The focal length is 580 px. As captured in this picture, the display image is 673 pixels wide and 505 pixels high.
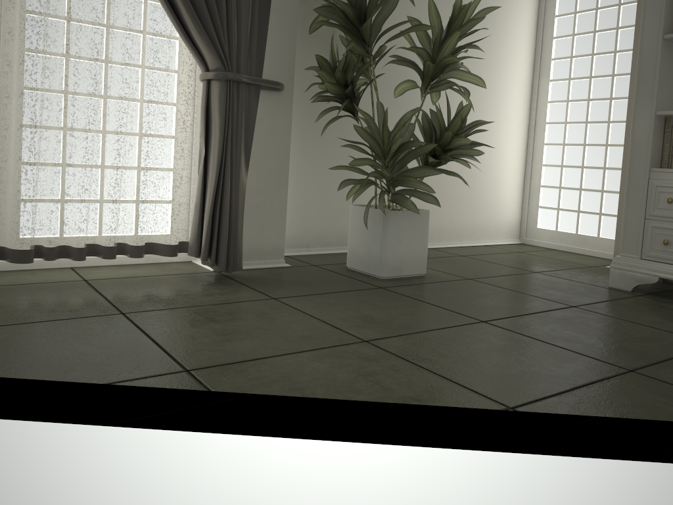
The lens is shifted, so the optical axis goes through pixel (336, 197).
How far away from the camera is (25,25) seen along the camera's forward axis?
2.28 metres

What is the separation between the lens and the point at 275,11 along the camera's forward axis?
9.88 feet

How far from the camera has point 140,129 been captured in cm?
259

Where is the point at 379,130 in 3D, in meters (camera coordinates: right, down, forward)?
(0.21, -0.33, 2.89)

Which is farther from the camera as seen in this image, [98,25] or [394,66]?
[394,66]

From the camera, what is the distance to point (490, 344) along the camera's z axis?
1976 mm

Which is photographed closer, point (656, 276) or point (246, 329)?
point (246, 329)

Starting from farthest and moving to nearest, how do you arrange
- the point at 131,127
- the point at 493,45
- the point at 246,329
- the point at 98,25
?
the point at 493,45
the point at 131,127
the point at 98,25
the point at 246,329

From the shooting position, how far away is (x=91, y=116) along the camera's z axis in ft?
7.98

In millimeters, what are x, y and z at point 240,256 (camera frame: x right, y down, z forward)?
(-461, 282, 2798)

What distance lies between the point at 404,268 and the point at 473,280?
382 millimetres

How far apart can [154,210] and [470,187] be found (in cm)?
256

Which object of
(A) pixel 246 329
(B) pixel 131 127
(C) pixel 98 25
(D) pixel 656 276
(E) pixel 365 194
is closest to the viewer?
(A) pixel 246 329

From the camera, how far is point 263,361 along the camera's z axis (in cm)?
167

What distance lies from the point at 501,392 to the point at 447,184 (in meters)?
2.84

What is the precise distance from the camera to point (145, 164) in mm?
2586

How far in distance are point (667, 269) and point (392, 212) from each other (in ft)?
4.60

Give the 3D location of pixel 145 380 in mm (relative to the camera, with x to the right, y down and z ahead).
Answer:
(-487, 466, 1481)

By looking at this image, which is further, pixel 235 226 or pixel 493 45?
pixel 493 45

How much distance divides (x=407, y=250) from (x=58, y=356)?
1.84 m

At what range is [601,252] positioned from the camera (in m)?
4.26

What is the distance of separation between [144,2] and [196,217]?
99cm

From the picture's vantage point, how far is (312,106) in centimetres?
355
